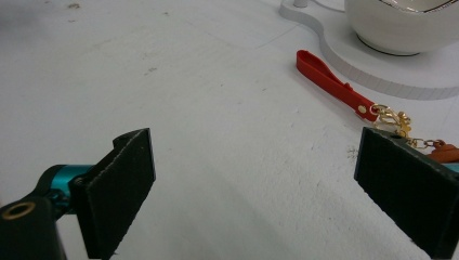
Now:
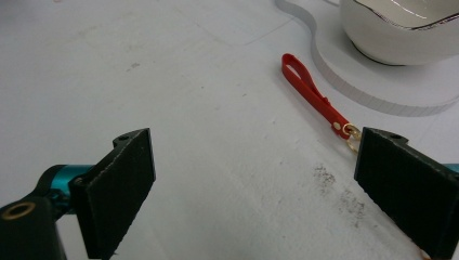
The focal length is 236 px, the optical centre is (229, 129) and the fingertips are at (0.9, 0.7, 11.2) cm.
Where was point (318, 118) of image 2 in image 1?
[340, 105]
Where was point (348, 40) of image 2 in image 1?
[355, 38]
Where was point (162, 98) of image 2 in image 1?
[183, 96]
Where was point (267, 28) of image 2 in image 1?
[276, 33]
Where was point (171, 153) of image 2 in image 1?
[198, 145]
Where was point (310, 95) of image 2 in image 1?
[329, 84]
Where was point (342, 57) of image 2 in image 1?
[353, 52]
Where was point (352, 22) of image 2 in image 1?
[359, 16]
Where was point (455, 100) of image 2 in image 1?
out of view
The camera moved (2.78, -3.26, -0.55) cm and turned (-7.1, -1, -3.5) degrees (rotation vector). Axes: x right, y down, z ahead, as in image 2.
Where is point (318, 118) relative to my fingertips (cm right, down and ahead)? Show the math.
In image 1: (340, 105)
Lens distortion: small
Corrected for the turn = (340, 105) rotated by (7.1, 1, 3.5) degrees = (349, 82)
Parallax in y = 82 - 118 = -36 px
Pixels from centre = 82 - 129 = -47 px
Depth = (focal length * move down - pixels from centre * move ahead) / parallax = (236 * (-3.26) - (-47) * (-0.55)) / (-36) = (-769.36 - 25.85) / (-36) = -795.21 / (-36) = 22.1 cm
Right of the camera = (x - centre x) * depth / focal length = (318 - 229) * 22.1 / 236 = 8.3 cm
Down from the camera = (y - centre y) * depth / focal length = (118 - 129) * 22.1 / 236 = -1.0 cm
From the fingertips = (right, down, depth) - fingertips = (8.3, -1.0, 22.1) - (0.9, 0.7, 11.2) = (7.4, -1.7, 10.9) cm
Would closing now pinch that exact spot? no
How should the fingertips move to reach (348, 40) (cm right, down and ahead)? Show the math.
In image 1: (355, 38)
Lens distortion: small
Corrected for the turn = (355, 38) rotated by (7.1, 1, 3.5) degrees = (374, 10)
Parallax in y = 10 - 40 = -30 px
Pixels from centre = 10 - 129 = -119 px
Depth = (focal length * move down - pixels from centre * move ahead) / parallax = (236 * (-3.26) - (-119) * (-0.55)) / (-30) = (-769.36 - 65.45) / (-30) = -834.81 / (-30) = 27.8 cm
Right of the camera = (x - centre x) * depth / focal length = (348 - 229) * 27.8 / 236 = 14.0 cm
Down from the camera = (y - centre y) * depth / focal length = (40 - 129) * 27.8 / 236 = -10.5 cm
From the fingertips = (right, down, depth) - fingertips = (14.0, -10.5, 27.8) - (0.9, 0.7, 11.2) = (13.1, -11.2, 16.6) cm
Would closing now pinch that exact spot? no
